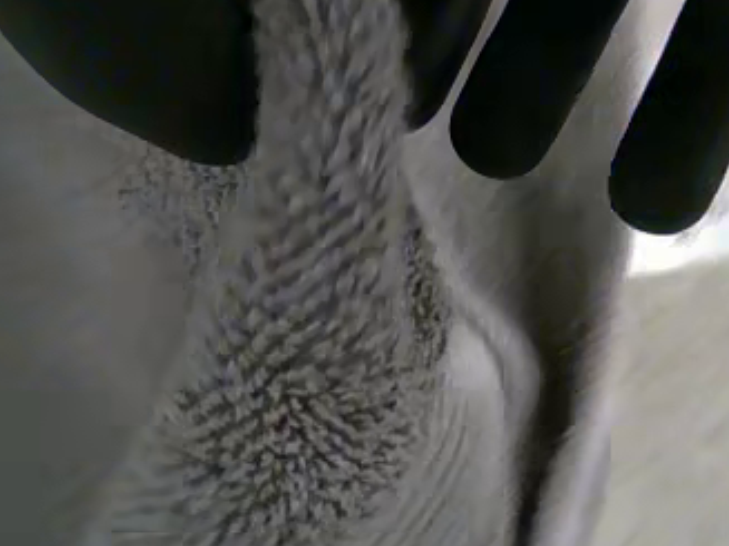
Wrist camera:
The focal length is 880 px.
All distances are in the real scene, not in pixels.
line length point [712, 353] to point [716, 529]	3.8 in
line length point [665, 542] to point [663, 484]	1.2 in
line length point [643, 480] to point [718, 408]	2.4 in
distance camera to point [652, 337]	20.4 in
camera-to-point [718, 408] distance	19.8 in
point [716, 529] camera depth	19.2 in
point [643, 480] depth estimate	19.6 in
lens-to-point [665, 542] distance	19.2 in
